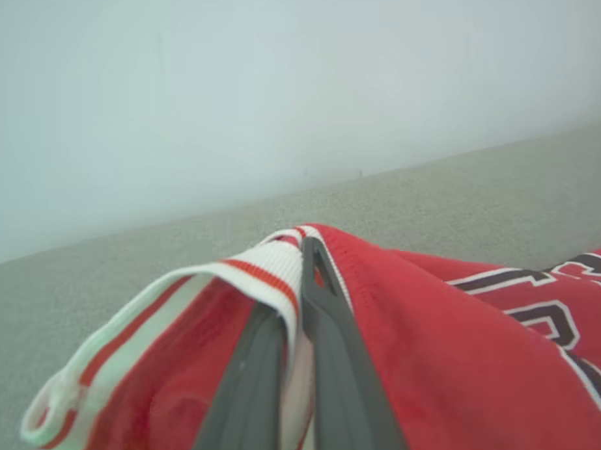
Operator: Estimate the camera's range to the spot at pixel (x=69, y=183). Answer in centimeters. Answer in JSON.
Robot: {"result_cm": 41.6}
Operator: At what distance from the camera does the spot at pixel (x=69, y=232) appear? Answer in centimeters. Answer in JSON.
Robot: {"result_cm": 45.4}
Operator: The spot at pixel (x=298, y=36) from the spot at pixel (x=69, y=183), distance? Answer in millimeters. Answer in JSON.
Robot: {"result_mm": 354}
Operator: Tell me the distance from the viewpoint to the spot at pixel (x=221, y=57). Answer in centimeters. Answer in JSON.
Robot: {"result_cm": 37.7}
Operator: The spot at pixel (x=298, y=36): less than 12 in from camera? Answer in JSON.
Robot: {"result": false}
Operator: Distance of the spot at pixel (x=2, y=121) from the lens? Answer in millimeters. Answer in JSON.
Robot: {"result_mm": 354}
